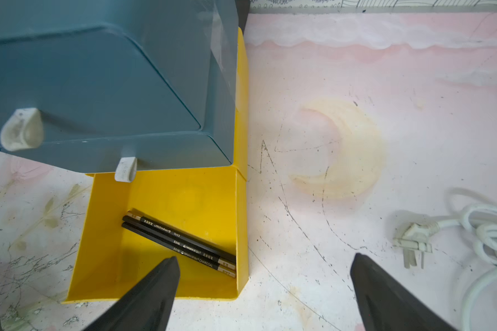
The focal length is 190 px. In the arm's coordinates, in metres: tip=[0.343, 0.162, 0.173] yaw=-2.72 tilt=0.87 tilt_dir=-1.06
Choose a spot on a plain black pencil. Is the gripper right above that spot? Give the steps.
Plain black pencil: pixel (210, 256)
Where the gripper would land: (277, 254)
Error right in the picture ≈ -0.085 m
Error up in the picture ≈ -0.002 m
Picture right, in the arm's axes = (cos(yaw), sin(yaw)) = (cos(-2.72), sin(-2.72)) = (-0.912, -0.409)
Picture up, in the arm's axes = (-sin(yaw), cos(yaw)) = (0.409, -0.912)
Move = error right * picture right + error up * picture up = -0.085 * (-0.912, -0.409) + (-0.002) * (0.409, -0.912) = (0.077, 0.037) m
Target = tip + move = (0.343, 0.162) + (0.077, 0.037) = (0.420, 0.199) m
Length of the move = sqrt(0.077^2 + 0.037^2) = 0.085 m
Lined up (within 0.02 m)? 0.085 >= 0.02, so no
